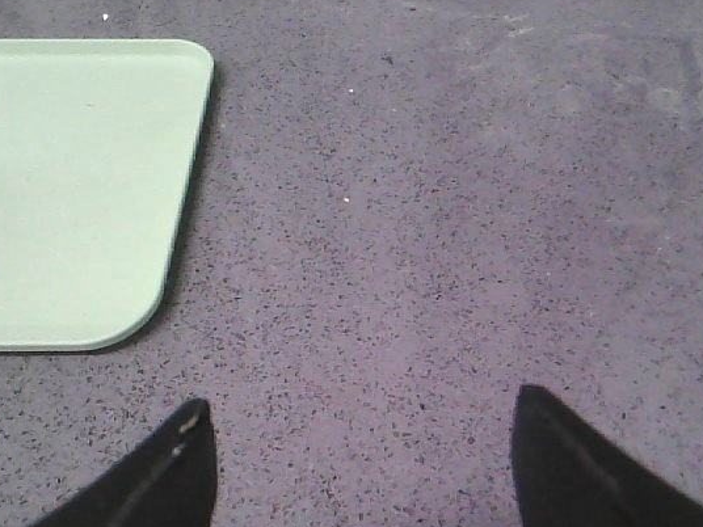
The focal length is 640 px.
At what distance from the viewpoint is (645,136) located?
1.404 feet

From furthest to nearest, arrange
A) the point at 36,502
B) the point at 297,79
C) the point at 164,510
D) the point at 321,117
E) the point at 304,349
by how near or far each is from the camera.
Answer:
the point at 297,79, the point at 321,117, the point at 304,349, the point at 36,502, the point at 164,510

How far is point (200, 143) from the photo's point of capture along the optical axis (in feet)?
1.410

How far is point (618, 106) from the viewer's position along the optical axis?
0.448 meters

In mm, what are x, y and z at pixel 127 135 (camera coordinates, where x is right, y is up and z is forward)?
(-148, 85, 432)

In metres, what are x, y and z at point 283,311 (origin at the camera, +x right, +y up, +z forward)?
(-0.036, -0.025, 0.343)

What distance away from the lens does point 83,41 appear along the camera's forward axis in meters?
0.487

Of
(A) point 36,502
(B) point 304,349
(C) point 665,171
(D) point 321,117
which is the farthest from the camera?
(D) point 321,117

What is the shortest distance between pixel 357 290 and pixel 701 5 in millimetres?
402

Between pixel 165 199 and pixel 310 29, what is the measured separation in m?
0.207

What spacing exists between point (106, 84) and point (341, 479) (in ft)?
1.099

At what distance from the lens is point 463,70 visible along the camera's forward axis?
479mm

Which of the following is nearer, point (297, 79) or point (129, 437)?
point (129, 437)

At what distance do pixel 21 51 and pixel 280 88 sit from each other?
0.650 feet

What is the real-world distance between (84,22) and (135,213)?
23.2 cm

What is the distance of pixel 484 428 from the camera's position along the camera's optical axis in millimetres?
300

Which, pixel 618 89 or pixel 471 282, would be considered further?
pixel 618 89

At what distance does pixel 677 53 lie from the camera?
48.8 centimetres

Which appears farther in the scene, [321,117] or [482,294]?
[321,117]

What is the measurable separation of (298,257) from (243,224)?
42mm

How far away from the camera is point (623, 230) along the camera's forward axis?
376mm

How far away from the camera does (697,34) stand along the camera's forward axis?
0.503 meters

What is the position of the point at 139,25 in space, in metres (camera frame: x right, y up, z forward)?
(-0.169, 0.191, 0.523)
